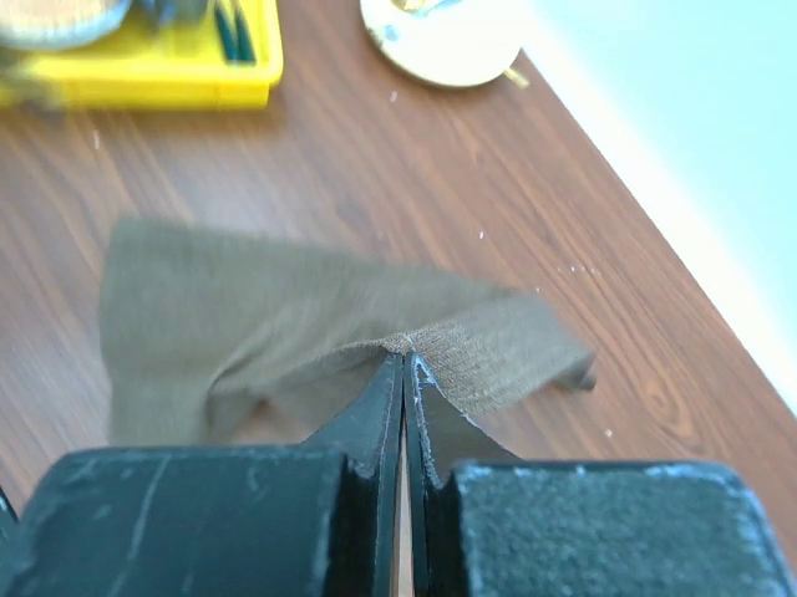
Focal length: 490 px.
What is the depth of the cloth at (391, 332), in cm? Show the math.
Real span: about 45.6 cm
Opposite edges: (101, 332), (567, 332)
Span in pixels = 567 - 101 = 466 px
Depth = focal length * real span / span in pixels = 490 * 45.6 / 466 = 47.9 cm
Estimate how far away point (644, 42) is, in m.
0.54
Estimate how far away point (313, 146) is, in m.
0.52
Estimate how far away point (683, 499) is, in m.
0.03
